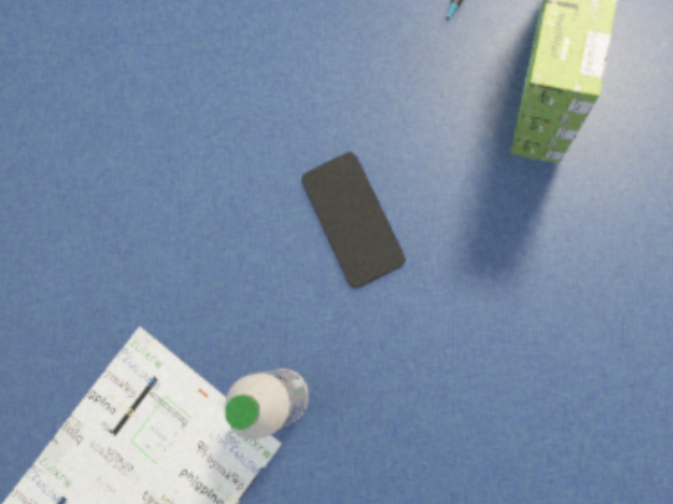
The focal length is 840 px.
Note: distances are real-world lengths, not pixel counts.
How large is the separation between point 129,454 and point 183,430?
6.5cm

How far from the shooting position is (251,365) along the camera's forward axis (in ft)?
3.195

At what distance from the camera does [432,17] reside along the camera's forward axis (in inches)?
38.51

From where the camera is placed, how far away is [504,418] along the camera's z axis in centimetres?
92.7

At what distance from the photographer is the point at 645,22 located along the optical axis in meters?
0.939

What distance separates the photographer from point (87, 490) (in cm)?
98.9

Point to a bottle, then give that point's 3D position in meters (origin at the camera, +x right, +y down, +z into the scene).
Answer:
(266, 403), at (-0.064, 0.139, 0.816)

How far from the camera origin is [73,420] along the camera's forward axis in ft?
3.275

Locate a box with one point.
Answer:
(576,15)

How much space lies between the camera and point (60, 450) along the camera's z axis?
997mm

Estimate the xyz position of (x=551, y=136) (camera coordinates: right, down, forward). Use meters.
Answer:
(0.217, -0.116, 0.824)

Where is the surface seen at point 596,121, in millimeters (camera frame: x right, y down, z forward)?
(301, -149, 939)

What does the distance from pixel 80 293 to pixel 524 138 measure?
541mm

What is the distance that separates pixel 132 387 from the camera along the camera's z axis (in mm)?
992
